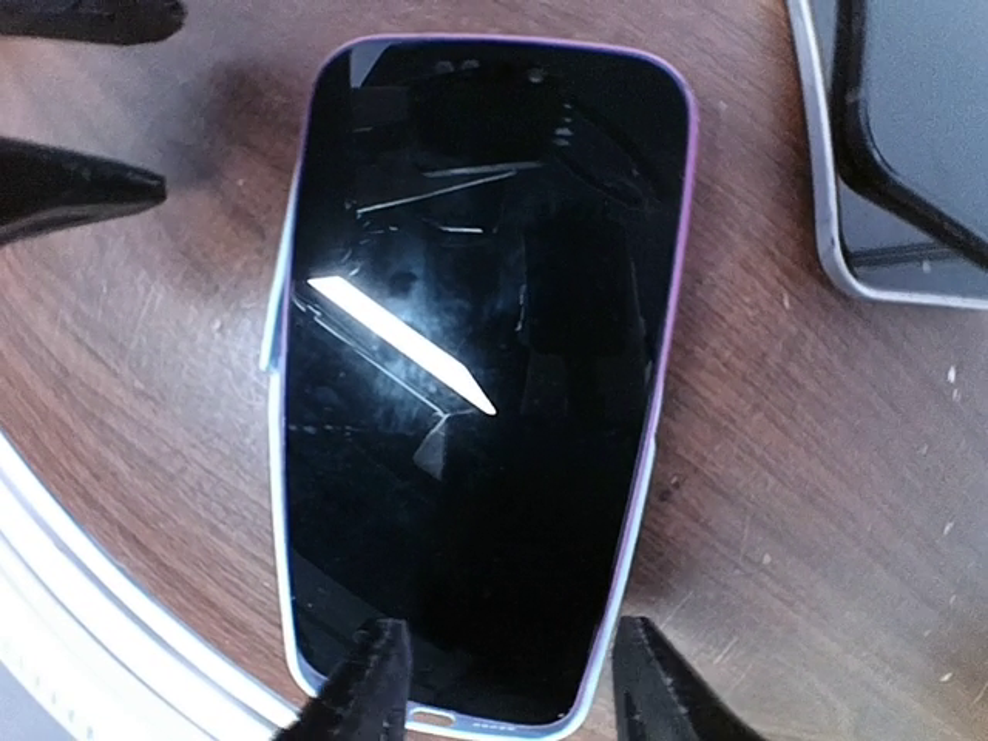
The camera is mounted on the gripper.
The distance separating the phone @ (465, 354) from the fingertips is 5.7 centimetres.
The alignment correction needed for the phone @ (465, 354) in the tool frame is 0.8 centimetres to the left and 5.1 centimetres up.
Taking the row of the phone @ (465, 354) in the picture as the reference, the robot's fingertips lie below it.
